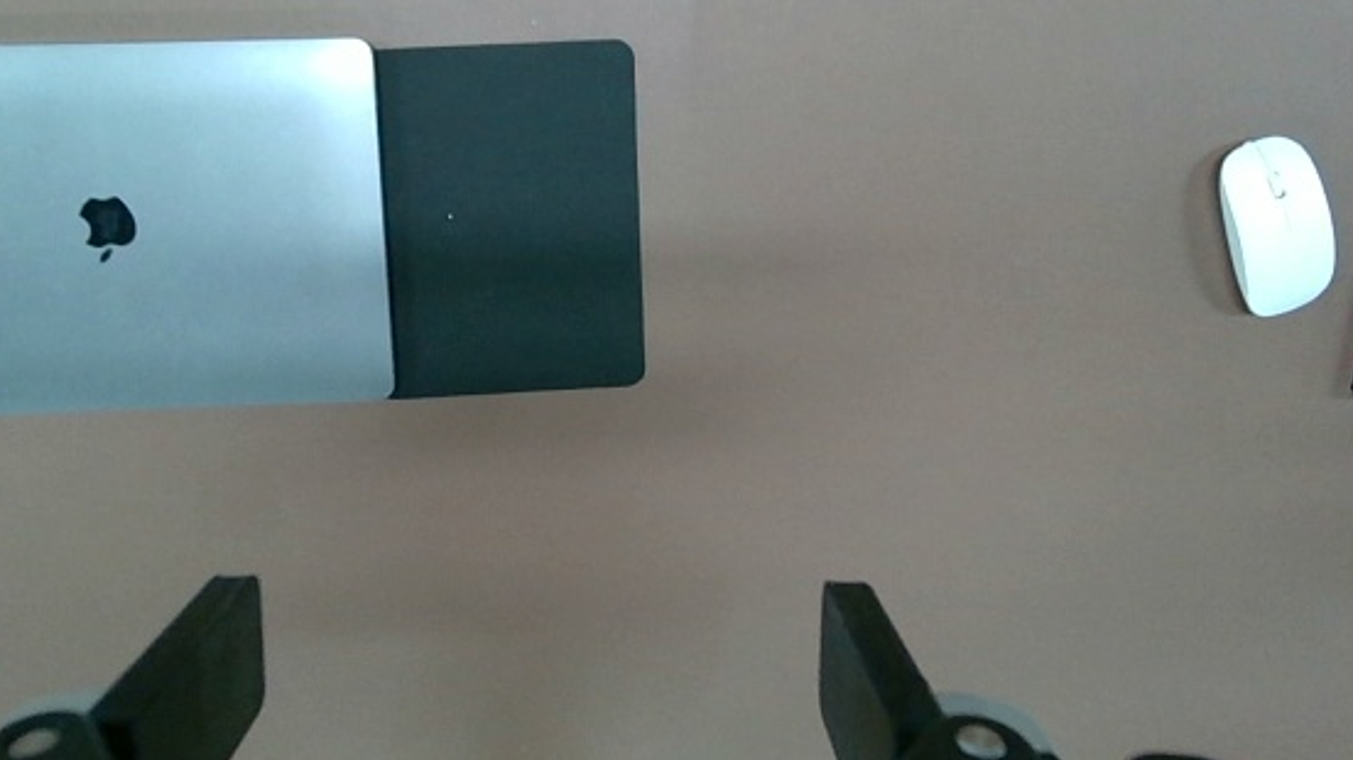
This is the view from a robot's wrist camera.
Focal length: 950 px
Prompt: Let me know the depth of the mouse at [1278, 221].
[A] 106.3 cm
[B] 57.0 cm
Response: [B]

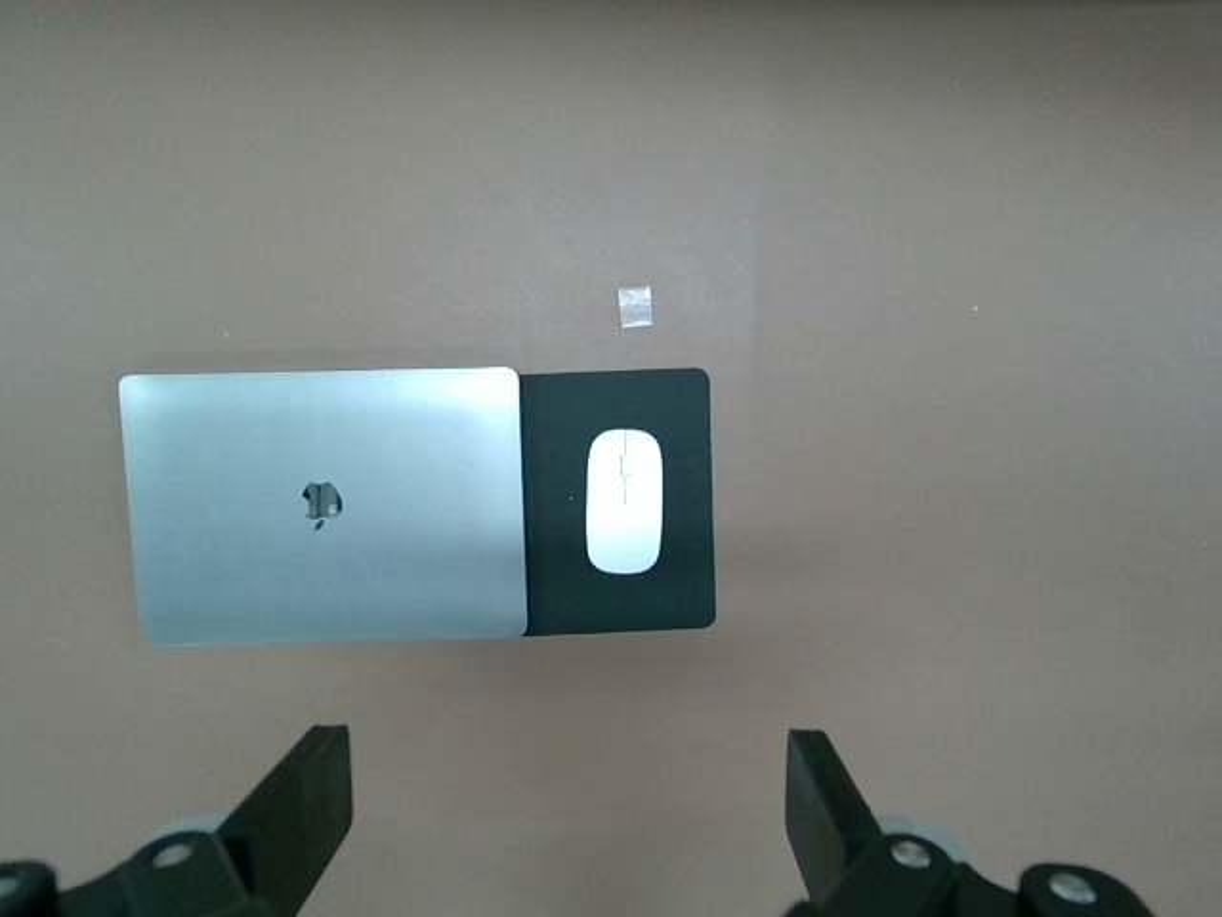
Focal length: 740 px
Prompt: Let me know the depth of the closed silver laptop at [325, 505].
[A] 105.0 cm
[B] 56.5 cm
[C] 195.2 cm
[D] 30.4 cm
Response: [B]

